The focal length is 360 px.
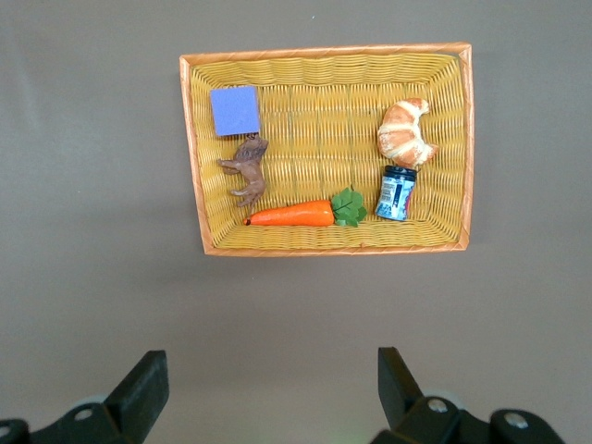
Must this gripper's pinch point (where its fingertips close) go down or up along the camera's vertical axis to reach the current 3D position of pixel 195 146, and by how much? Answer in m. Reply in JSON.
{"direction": "up", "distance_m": 0.167}

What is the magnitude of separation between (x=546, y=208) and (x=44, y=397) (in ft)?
3.072

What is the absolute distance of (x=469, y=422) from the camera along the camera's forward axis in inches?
4.03

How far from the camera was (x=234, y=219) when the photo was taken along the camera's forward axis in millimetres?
574

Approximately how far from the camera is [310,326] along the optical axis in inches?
24.29

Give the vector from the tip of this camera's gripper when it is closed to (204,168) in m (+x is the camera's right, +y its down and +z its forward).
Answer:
(-0.124, -0.139, 0.355)

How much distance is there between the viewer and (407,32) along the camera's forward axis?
20.61 inches

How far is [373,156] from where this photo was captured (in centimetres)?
55.7

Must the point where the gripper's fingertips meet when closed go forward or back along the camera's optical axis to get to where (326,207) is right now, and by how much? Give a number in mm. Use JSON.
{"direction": "forward", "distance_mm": 381}

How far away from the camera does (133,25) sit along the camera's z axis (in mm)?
534

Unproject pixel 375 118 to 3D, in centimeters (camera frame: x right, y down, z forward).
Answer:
(11.7, -16.0, 54.5)

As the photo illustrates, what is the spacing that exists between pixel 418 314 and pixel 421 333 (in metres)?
0.037

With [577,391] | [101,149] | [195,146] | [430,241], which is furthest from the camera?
[577,391]

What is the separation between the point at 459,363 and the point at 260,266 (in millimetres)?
386

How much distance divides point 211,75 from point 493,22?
1.365ft

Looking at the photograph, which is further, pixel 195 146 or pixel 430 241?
pixel 430 241

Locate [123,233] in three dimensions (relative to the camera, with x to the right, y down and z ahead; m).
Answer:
(-0.292, 0.017, 0.596)

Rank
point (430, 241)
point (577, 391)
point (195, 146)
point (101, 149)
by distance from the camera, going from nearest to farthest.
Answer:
point (195, 146) → point (430, 241) → point (101, 149) → point (577, 391)

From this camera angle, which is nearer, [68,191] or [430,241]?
[430,241]

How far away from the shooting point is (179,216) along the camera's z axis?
1.929 ft

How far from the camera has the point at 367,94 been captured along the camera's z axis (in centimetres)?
53.8

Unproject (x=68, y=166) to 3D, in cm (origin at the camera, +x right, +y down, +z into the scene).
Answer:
(-37.3, -9.4, 57.8)

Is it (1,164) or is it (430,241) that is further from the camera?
(1,164)

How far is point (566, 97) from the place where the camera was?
1.747 feet

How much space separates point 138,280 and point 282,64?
42.3 centimetres

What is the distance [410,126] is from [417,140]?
23 millimetres

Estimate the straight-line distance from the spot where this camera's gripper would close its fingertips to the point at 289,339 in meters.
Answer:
0.481
